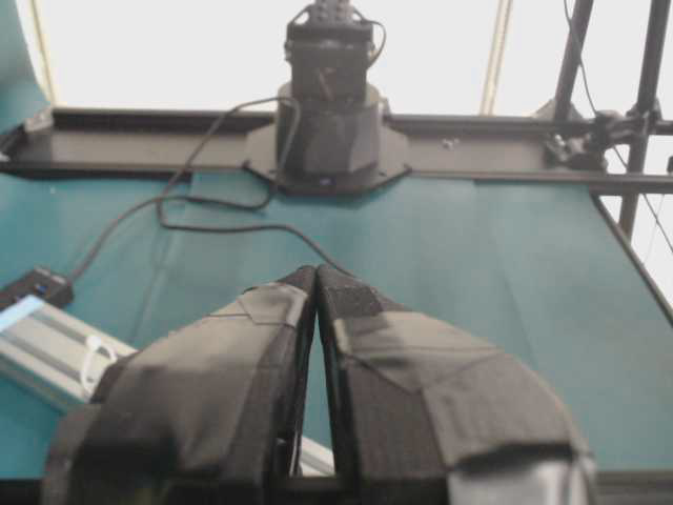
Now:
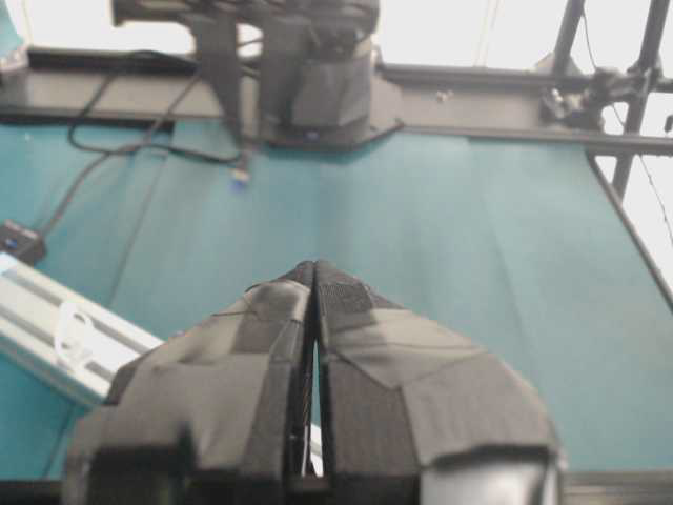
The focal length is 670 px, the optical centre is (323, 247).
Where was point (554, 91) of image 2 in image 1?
[557, 135]
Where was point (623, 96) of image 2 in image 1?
[623, 138]
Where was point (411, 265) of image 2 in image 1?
[423, 301]
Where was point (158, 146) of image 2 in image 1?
[176, 197]
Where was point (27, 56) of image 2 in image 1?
[52, 116]
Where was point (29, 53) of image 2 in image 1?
[54, 113]
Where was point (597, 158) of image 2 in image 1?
[602, 198]
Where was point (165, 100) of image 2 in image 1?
[183, 154]
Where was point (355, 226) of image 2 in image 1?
[368, 266]
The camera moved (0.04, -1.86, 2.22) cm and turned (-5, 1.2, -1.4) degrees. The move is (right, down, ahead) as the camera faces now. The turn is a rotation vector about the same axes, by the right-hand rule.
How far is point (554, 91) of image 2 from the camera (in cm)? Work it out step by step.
Same point in image 1: (557, 135)
Lens distortion: small
With the camera's turn undone = (557, 135) rotated by (5, -1.2, 1.4) degrees = (549, 81)
Parallax in y = 81 − 91 = -10 px
Pixels from centre = 81 − 247 = -166 px
Depth = (focal length × move down − pixels from centre × move ahead) / parallax = (670 × (-1.86) − (-166) × 2.22) / (-10) = (-1246.2 − (-368.52)) / (-10) = -877.68 / (-10) = 87.8 cm
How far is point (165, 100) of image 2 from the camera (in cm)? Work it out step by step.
Same point in image 1: (183, 154)
Lens distortion: small
With the camera's turn undone = (183, 154) rotated by (5, -1.2, 1.4) degrees = (169, 89)
Parallax in y = 89 − 100 = -11 px
Pixels from centre = 89 − 247 = -158 px
Depth = (focal length × move down − pixels from centre × move ahead) / parallax = (670 × (-1.86) − (-158) × 2.22) / (-11) = (-1246.2 − (-350.76)) / (-11) = -895.44 / (-11) = 81.4 cm
